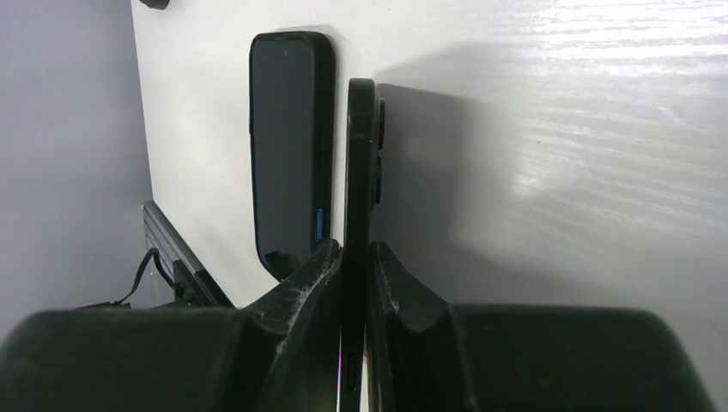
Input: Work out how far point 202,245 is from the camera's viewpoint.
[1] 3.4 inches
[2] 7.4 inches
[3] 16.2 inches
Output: 3
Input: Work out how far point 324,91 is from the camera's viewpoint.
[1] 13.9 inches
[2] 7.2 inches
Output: 2
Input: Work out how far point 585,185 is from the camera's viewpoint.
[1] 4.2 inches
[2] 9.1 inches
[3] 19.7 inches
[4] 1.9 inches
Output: 1
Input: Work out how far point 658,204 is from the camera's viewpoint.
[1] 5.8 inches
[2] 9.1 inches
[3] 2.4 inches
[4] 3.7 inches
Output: 4
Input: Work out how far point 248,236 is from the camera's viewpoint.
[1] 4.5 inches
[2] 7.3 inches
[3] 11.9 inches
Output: 3
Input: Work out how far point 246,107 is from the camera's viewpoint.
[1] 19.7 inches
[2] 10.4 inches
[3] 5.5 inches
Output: 2
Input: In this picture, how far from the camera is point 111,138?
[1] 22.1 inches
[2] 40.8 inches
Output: 1
